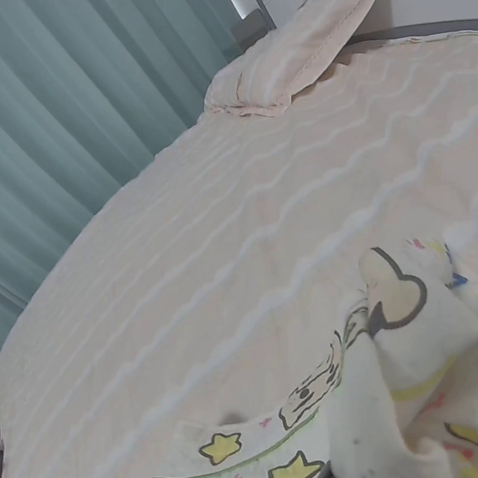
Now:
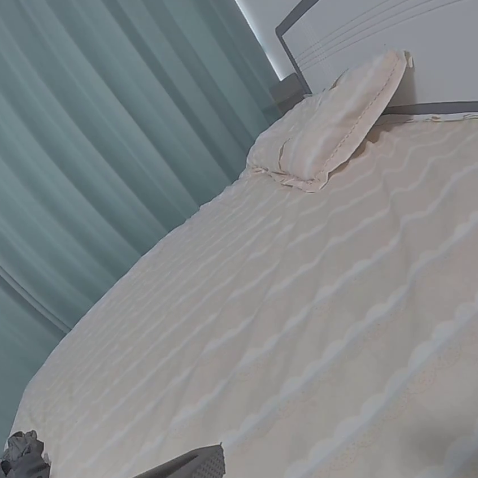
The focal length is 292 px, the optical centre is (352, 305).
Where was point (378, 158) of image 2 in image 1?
[351, 75]
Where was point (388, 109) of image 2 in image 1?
[361, 34]
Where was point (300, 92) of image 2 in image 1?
[264, 28]
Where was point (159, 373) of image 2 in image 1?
[99, 331]
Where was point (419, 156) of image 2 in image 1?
[399, 68]
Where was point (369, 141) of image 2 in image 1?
[340, 63]
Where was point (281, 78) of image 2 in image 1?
[243, 16]
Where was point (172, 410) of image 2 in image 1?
[110, 372]
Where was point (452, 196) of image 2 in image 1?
[443, 98]
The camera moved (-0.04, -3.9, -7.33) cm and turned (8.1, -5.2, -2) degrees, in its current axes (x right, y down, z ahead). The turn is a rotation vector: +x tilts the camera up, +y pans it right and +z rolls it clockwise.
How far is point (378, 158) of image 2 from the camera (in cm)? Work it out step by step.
Match in image 1: (351, 75)
Lens distortion: too large to triangulate
Estimated depth ≈ 56.0 cm
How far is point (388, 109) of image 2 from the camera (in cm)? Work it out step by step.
Match in image 1: (361, 34)
Lens distortion: too large to triangulate
Estimated depth ≈ 76.9 cm
